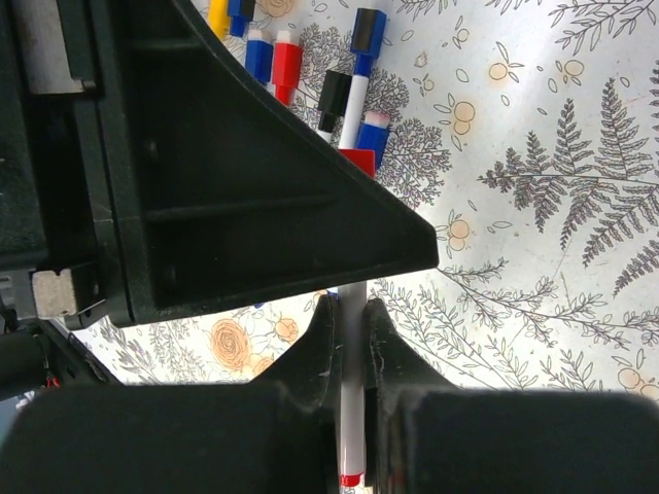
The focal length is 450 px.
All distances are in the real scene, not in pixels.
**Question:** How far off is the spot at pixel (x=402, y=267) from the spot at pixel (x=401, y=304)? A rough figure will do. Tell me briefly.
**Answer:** 5 in or so.

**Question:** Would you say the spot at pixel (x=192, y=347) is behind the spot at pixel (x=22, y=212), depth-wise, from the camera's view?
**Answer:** yes

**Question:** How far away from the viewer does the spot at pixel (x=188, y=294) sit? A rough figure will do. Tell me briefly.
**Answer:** Looks like 4 in.

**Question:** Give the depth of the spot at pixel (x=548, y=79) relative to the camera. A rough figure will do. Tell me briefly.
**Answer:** It's roughly 8 in from the lens.

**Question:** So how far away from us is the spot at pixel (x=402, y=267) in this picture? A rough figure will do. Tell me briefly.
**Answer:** About 5 in from the camera.

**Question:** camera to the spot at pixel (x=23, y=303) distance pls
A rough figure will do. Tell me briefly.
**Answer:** The spot at pixel (x=23, y=303) sits about 3 in away.

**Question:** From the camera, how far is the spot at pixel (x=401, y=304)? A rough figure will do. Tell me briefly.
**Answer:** Close to 10 in.

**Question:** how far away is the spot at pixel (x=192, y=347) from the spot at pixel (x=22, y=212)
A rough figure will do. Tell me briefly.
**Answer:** Somewhere around 11 in.

